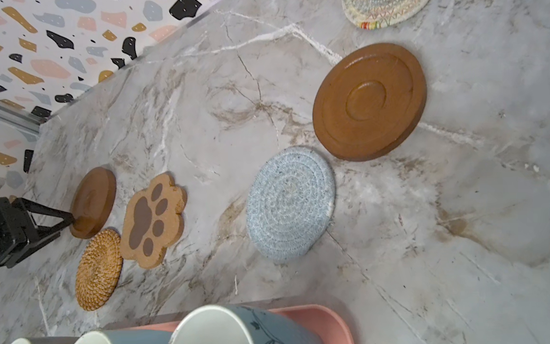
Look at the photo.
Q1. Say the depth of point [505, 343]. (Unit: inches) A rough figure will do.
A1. 7 inches

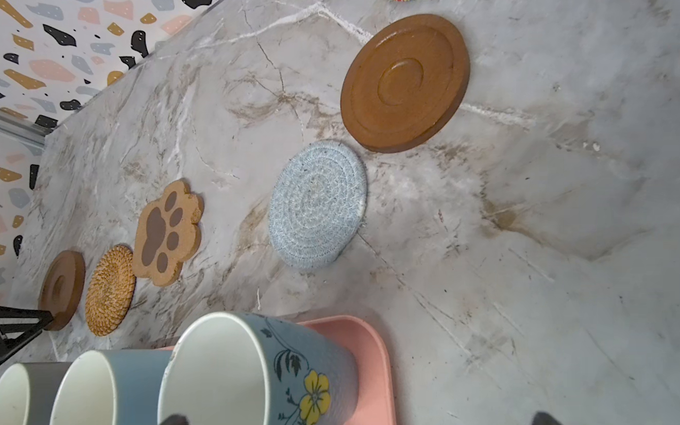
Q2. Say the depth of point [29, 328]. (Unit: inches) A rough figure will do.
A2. 20 inches

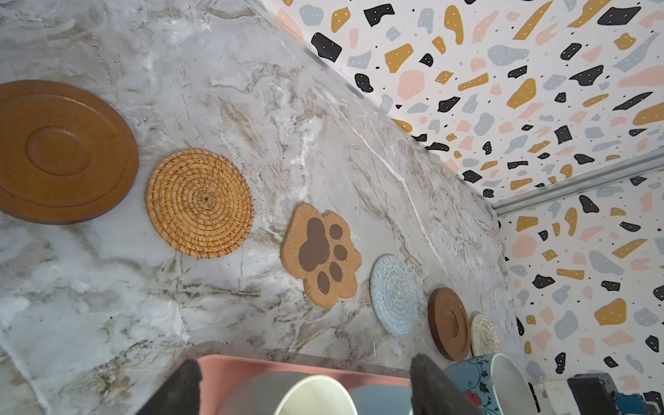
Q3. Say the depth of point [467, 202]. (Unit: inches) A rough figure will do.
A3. 29 inches

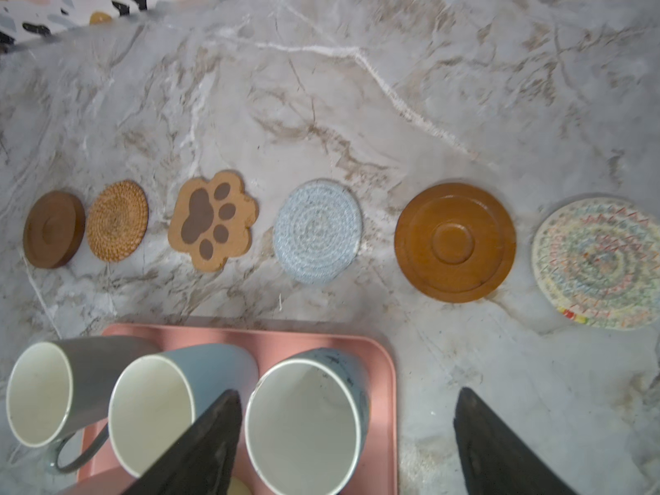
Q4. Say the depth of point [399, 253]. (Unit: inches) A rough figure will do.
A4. 11 inches

